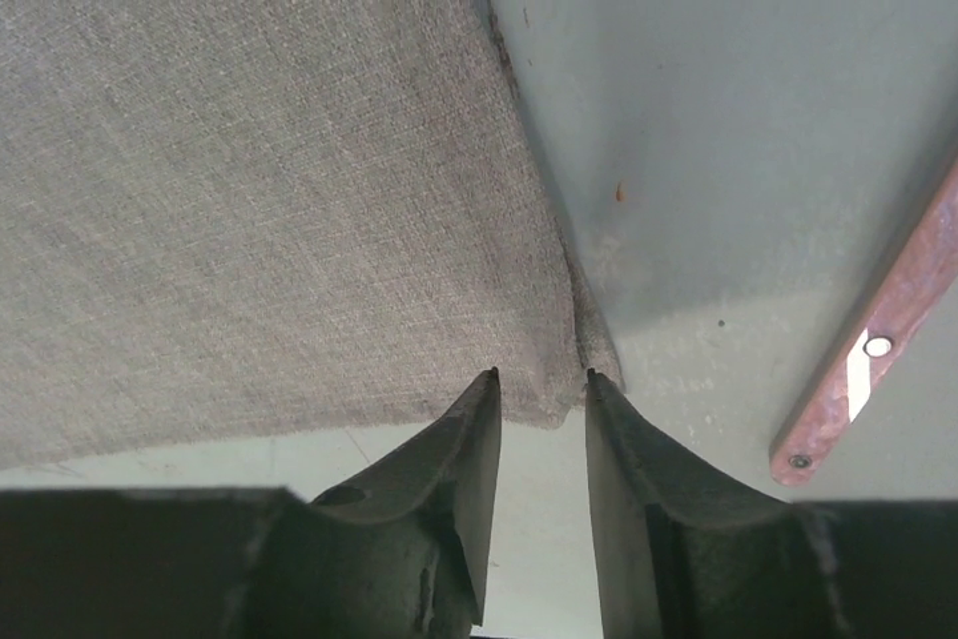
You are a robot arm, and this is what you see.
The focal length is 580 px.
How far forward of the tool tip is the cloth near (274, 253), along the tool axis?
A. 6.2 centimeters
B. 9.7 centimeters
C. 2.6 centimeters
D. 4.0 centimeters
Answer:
D
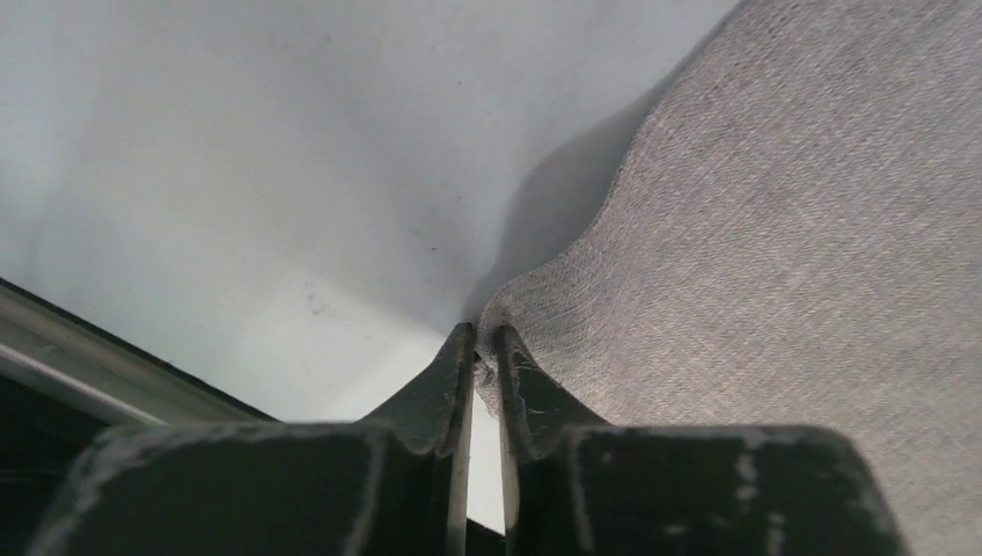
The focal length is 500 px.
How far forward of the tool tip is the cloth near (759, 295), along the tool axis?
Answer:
1.0 centimeters
